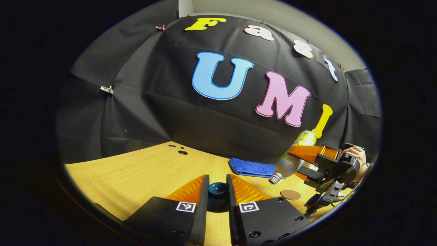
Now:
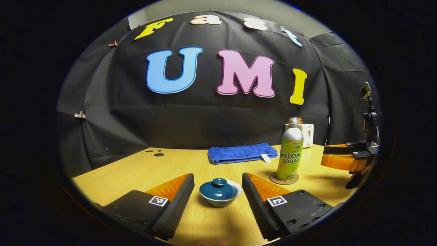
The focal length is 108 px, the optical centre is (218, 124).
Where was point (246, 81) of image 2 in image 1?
[282, 107]
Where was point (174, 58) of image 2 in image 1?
[225, 65]
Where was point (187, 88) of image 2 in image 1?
[230, 99]
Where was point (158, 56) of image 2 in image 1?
[210, 58]
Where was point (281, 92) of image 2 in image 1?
[306, 123]
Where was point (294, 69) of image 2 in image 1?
[324, 105]
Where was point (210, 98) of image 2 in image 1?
[247, 114]
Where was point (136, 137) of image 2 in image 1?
[161, 128]
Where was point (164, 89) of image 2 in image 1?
[208, 93]
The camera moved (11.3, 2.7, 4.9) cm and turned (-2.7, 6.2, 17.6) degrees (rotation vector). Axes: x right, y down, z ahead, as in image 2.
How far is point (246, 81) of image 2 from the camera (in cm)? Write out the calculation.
Match in image 1: (282, 107)
Lens distortion: too large to triangulate
Depth by eye ≈ 55.2 cm
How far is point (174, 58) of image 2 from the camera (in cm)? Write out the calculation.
Match in image 1: (225, 65)
Lens distortion: too large to triangulate
Depth by eye ≈ 49.1 cm
